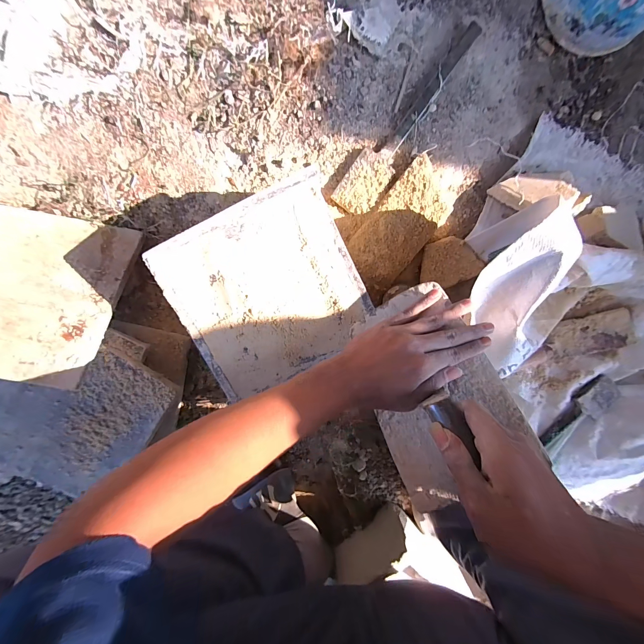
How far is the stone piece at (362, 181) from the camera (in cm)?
45.2
